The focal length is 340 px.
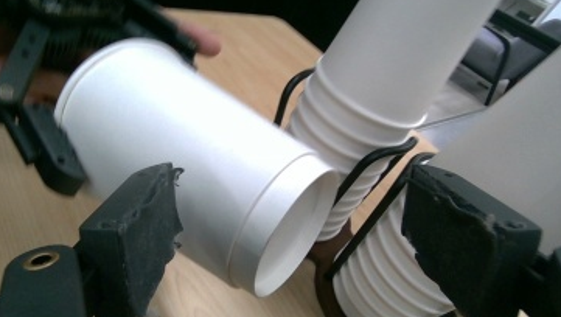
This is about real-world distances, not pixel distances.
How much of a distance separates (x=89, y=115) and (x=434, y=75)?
192 millimetres

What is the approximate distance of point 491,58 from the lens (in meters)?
2.77

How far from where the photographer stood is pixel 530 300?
6.7 cm

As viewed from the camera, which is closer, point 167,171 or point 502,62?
point 167,171

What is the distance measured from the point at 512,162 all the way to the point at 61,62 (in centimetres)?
23.2

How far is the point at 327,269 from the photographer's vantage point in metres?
0.29

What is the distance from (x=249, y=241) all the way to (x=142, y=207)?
0.06m

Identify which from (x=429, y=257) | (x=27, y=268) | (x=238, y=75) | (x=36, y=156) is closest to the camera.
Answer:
(x=27, y=268)

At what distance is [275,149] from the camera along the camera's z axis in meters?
0.13

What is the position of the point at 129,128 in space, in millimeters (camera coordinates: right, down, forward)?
(-62, -12, 135)

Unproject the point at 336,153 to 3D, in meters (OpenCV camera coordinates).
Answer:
(0.039, -0.004, 0.241)

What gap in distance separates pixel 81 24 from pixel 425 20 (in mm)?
184

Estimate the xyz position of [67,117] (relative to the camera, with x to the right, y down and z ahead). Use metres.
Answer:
(-0.093, -0.018, 0.143)

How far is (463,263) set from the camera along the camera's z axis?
0.248 feet

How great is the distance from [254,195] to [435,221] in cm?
6.3

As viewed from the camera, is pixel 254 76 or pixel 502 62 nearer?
pixel 254 76

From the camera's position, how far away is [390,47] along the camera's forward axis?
7.86 inches

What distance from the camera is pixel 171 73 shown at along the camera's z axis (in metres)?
0.15

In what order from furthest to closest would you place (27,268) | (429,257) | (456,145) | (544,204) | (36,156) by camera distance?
(456,145)
(544,204)
(36,156)
(429,257)
(27,268)

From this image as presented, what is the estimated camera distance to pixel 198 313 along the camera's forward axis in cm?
23.2

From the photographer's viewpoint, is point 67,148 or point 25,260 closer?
point 25,260

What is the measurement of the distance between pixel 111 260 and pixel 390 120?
194 mm

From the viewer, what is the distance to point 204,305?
0.24 metres
